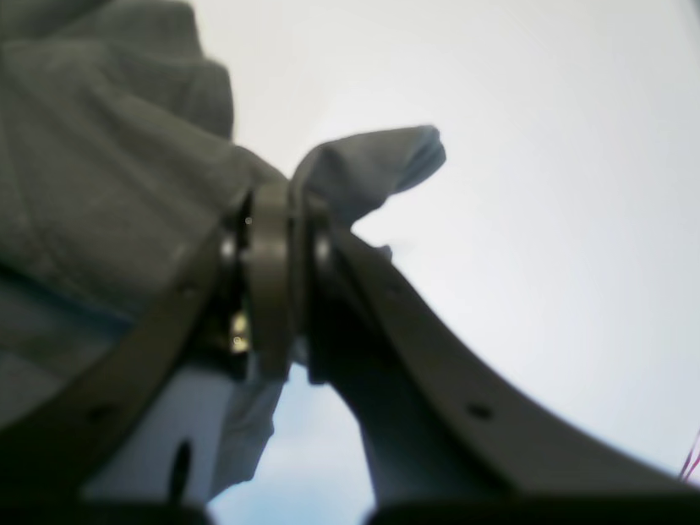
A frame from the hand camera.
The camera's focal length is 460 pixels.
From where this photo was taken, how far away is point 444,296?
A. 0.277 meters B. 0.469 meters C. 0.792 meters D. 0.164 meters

A

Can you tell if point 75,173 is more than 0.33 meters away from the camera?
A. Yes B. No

B

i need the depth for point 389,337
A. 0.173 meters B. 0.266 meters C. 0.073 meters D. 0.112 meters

C

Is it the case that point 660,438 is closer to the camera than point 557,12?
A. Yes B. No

B

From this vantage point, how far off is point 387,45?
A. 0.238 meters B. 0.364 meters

A

